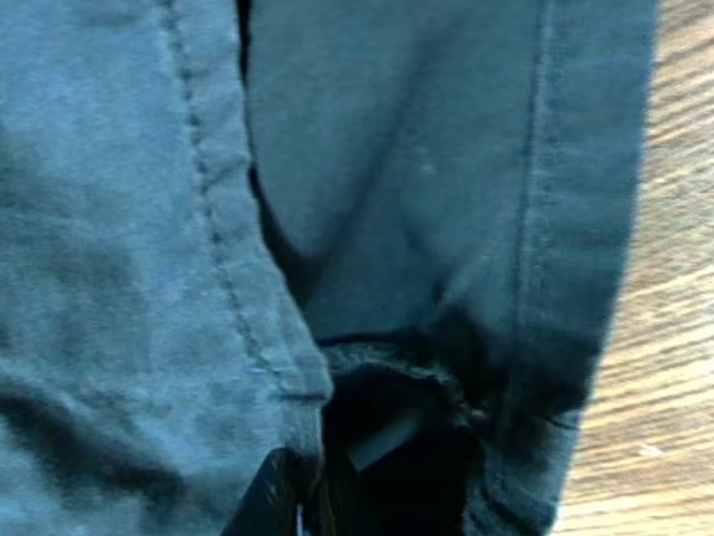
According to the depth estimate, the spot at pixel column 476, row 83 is 0.089 meters from the camera.
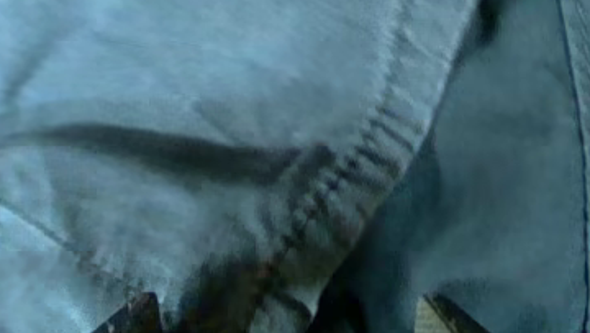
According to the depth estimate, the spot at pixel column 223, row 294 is 0.110 meters from the camera.
